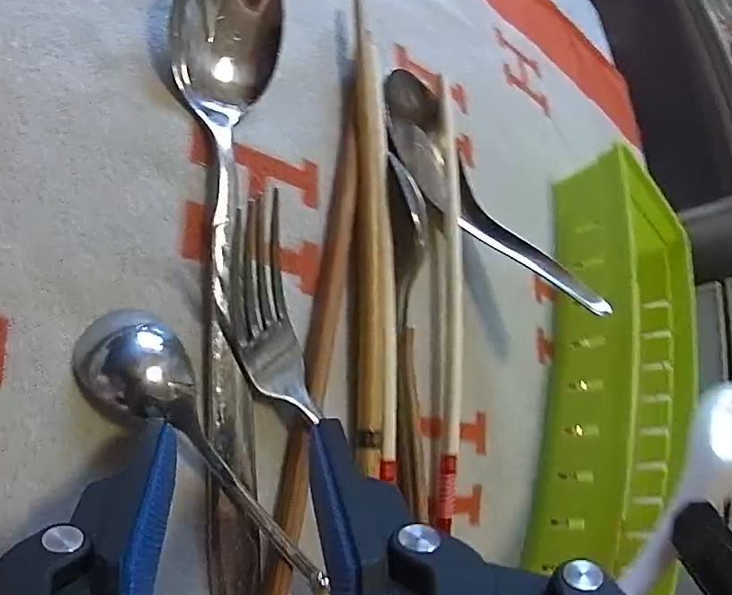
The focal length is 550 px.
small round-bowled spoon in view - Yep.
large spoon position in the image - [225, 24]
Euclidean point [441, 309]–point [266, 496] - 4 inches.
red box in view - Nope.
